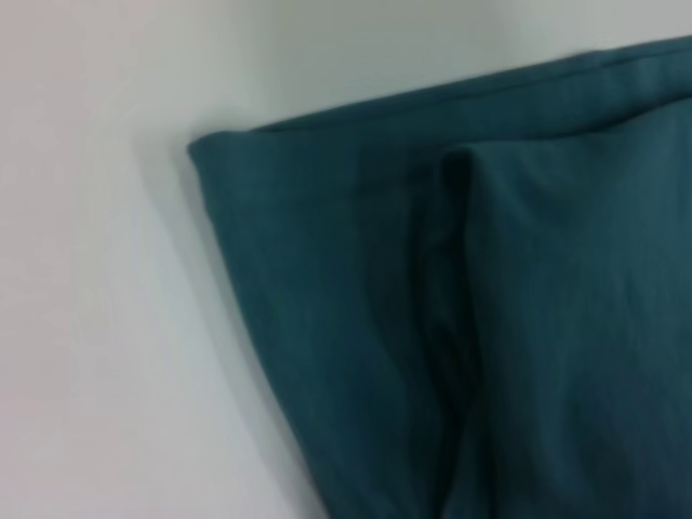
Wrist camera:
From the lens, the spot at x=288, y=134 is about 18.7 centimetres away.
The blue shirt at x=357, y=324 has a depth from the camera of 19.0 centimetres.
The camera sees the spot at x=480, y=159 at a depth of 19.3 centimetres.
Measured in 3D, the distance from the blue shirt at x=357, y=324 to the spot at x=440, y=414 is 3.7 centimetres.
The spot at x=238, y=181 sits 17.5 centimetres from the camera.
